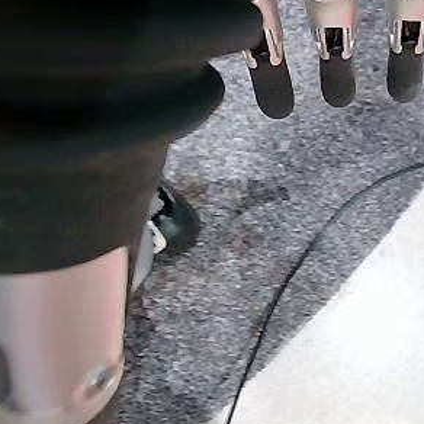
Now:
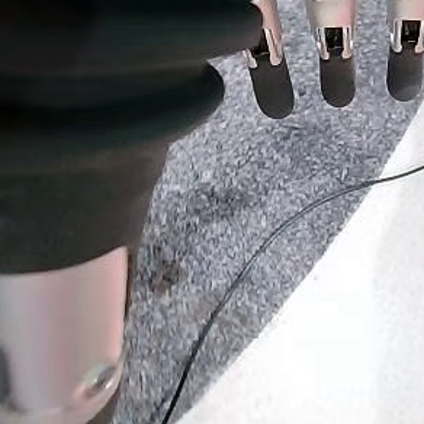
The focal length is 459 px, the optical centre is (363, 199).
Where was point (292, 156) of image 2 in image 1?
[364, 130]
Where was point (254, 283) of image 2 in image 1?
[325, 253]
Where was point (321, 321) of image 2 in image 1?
[387, 295]
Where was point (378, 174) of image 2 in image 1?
out of view
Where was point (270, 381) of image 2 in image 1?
[337, 348]
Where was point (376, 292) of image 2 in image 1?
out of view
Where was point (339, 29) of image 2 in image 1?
on the gripper
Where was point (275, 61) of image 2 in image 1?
on the gripper
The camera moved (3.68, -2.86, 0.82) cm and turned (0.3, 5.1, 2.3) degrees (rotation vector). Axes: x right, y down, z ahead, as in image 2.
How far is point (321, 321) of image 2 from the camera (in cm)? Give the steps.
Match in image 1: (387, 295)
Lens distortion: small
Without the rotation = (387, 295) rotated by (-0.3, -5.1, -2.3) degrees = (350, 297)
Disparity in x = 350 − 321 = 29 px
Pixels from centre = 350 − 363 = -13 px
Depth = (focal length × move right − pixels from centre × move ahead) ÷ disparity = (459 × 3.68 − (-13) × 0.82) ÷ 29 = (1689.12 − (-10.66)) ÷ 29 = 1699.78 ÷ 29 = 58.6 cm
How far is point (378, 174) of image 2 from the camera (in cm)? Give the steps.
Match in image 1: out of view, so can't triangulate
Estimated depth ≈ 64.0 cm
